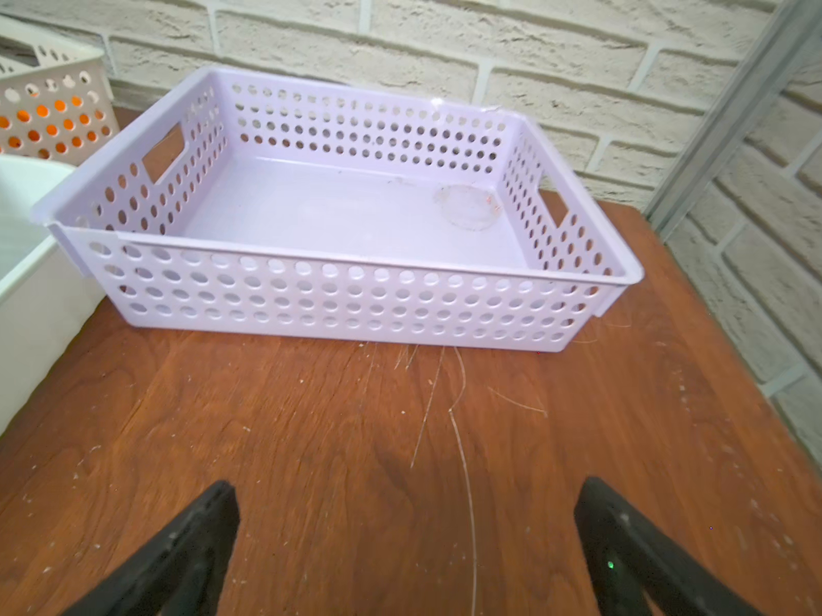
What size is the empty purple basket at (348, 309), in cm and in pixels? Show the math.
Real span ≈ 32.7 cm
Edges: (53, 189), (611, 223)
Apparent span = sqrt((611 - 53)^2 + (223 - 189)^2) = 559 px
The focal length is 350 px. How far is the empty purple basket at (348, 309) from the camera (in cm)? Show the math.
Distance = focal length * real span / apparent span = 350 * 32.7 / 559 = 20.5 cm
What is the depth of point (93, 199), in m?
0.190
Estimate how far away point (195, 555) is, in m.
0.080
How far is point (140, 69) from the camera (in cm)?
41.6
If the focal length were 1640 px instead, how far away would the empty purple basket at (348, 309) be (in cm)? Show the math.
Distance = focal length * real span / apparent span = 1640 * 32.7 / 559 = 95.9 cm
